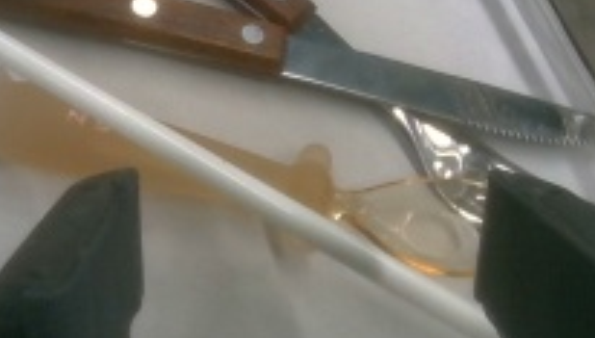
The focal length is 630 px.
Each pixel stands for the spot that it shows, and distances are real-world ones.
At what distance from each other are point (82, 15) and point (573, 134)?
0.455 feet

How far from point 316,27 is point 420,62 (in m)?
0.04

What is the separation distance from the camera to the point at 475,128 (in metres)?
0.18

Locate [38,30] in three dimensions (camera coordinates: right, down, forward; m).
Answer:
(-0.063, -0.034, 0.150)

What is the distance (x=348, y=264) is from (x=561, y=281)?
71mm

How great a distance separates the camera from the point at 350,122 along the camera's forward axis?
0.17m

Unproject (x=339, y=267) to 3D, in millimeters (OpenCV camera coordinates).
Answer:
(10, 24, 153)

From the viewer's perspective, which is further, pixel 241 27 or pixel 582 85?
pixel 582 85

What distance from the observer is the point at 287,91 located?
0.551 ft

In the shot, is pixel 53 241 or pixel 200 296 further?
pixel 200 296

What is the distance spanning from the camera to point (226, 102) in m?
0.16

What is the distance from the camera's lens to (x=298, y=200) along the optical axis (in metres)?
0.14

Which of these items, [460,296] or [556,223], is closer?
[556,223]

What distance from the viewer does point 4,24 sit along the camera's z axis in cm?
14.7

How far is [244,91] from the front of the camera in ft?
0.54

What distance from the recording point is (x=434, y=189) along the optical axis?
0.554 ft

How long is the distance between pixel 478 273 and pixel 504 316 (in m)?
0.01

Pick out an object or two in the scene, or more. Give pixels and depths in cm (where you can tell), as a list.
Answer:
- chopstick (145, 131)
- amber spoon (33, 134): 12.4 cm
